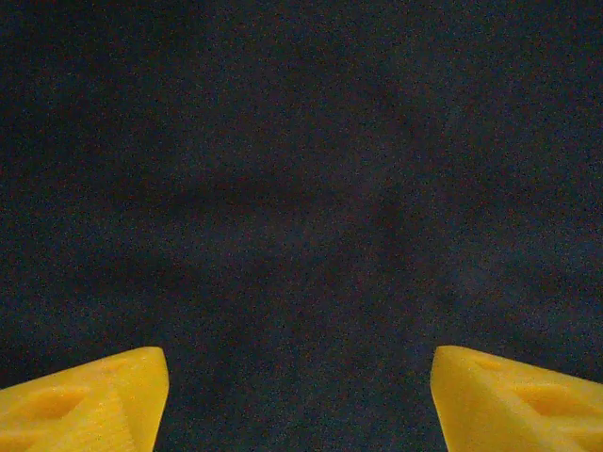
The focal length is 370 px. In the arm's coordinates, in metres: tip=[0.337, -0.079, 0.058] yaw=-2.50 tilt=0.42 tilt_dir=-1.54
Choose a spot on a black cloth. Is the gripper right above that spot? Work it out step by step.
Black cloth: at (298, 198)
Spot straight below the gripper: (272, 318)
Error right in the picture ≈ 0.009 m
Error up in the picture ≈ 0.041 m
Picture right, in the arm's axes = (cos(yaw), sin(yaw)) = (cos(-2.50), sin(-2.50)) = (-0.801, -0.598)
Picture up, in the arm's axes = (-sin(yaw), cos(yaw)) = (0.598, -0.801)
Move = error right × picture right + error up × picture up = 0.009 × (-0.801, -0.598) + 0.041 × (0.598, -0.801) = (0.017, -0.038) m
Target = tip + move = (0.337, -0.079) + (0.017, -0.038) = (0.354, -0.117) m
Distance to move = √(0.017² + (-0.038)²) = 0.042 m
Lined up (within 0.02 m)? 0.042 ≥ 0.02, so no
